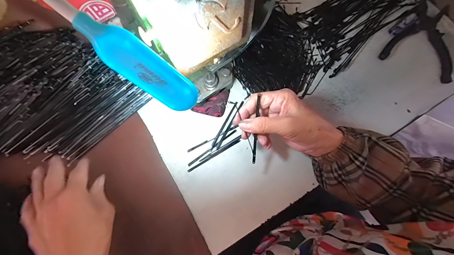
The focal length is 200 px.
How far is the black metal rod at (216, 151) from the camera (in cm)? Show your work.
Edges: (187, 166), (240, 134)
Real size ≈ 10.3 cm
Size in the image = √((240 - 187)² + (166 - 134)²) = 62 px
Distance from the camera = focal length × real size / size in the image = 200 × 10.3 / 62 = 33.2 cm
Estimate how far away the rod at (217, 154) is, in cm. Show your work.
Edges: (187, 170), (238, 139)
Real size ≈ 10.1 cm
Size in the image = √((238 - 187)² + (170 - 139)²) = 60 px
Distance from the camera = focal length × real size / size in the image = 200 × 10.1 / 60 = 33.7 cm
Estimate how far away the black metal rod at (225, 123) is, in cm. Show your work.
Edges: (236, 101), (210, 150)
Real size ≈ 9.6 cm
Size in the image = √((236 - 210)² + (150 - 101)²) = 55 px
Distance from the camera = focal length × real size / size in the image = 200 × 9.6 / 55 = 34.9 cm
